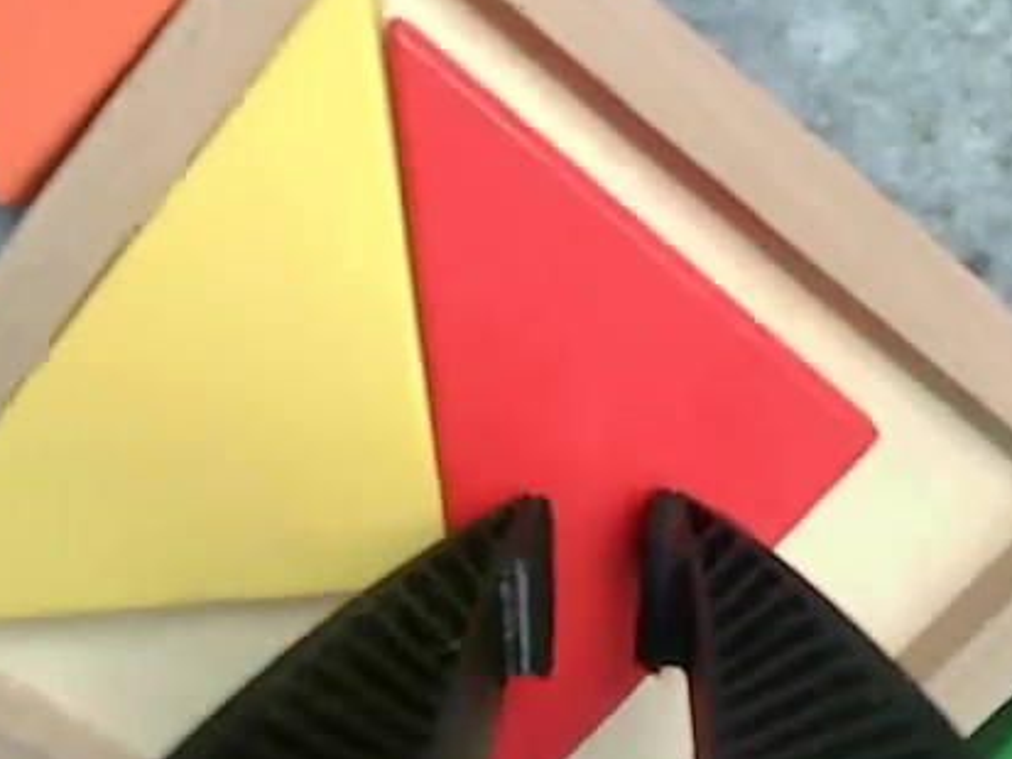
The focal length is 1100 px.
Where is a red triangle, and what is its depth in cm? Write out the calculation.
Location: (601, 378)
Edge pixels: (434, 424), (815, 374)
Size in pixels = √((815 - 434)² + (424 - 374)²) = 384 px
Real size ≈ 4.3 cm
Depth = focal length · real size / size in pixels = 1100 · 4.3 / 384 = 12.3 cm
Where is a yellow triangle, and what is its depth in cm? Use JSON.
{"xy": [219, 439], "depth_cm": 11.7}
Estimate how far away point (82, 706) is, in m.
0.133
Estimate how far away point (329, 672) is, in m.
0.092
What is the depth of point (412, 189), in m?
0.114
